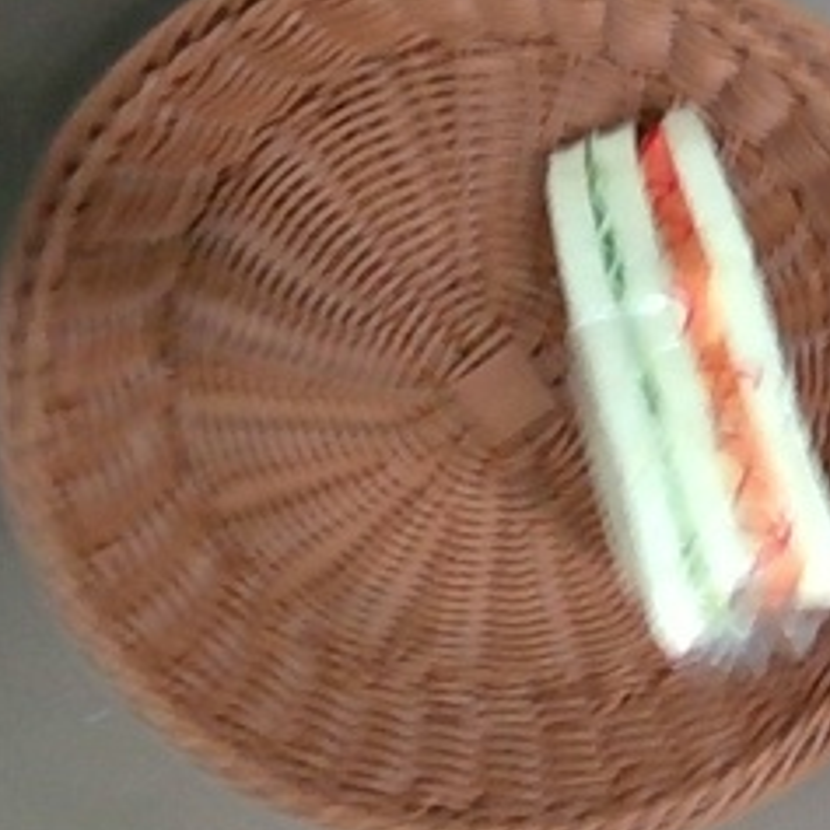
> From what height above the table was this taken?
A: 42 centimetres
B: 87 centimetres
A
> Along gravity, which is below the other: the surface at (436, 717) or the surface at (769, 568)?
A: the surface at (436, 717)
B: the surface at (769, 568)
A
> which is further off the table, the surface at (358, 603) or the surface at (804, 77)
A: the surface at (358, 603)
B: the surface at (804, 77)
B
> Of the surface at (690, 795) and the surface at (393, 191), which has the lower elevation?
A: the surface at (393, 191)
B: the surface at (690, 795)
A
